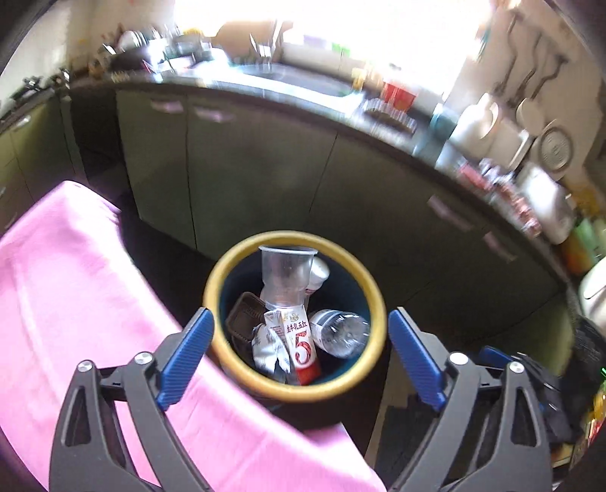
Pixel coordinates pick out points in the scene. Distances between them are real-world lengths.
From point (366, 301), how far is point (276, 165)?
0.382 meters

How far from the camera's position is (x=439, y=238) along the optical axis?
0.502 metres

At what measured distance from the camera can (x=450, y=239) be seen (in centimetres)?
49.0

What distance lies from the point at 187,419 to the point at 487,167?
0.914 metres

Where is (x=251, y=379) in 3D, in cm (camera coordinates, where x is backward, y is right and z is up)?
(-20.7, -5.0, -13.4)

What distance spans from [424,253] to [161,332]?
588 millimetres

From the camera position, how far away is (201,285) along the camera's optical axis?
883 millimetres

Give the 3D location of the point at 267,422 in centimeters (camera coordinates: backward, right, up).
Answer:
(-14.9, -2.7, -14.1)

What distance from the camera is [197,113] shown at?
0.480m

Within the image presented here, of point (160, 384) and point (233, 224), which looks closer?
point (160, 384)

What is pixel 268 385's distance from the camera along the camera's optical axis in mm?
207

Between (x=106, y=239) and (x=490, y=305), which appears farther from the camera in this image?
(x=490, y=305)

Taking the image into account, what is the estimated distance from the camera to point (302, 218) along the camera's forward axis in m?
0.620

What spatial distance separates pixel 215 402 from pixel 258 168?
0.524m

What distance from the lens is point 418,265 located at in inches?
22.93

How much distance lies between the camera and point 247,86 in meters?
0.441

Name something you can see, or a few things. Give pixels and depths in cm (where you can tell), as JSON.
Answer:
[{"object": "clear cup", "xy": [286, 271]}, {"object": "carton", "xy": [299, 341], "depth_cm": 30.7}, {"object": "bin", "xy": [369, 303], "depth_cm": 31.5}]

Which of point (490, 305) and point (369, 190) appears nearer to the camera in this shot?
point (369, 190)
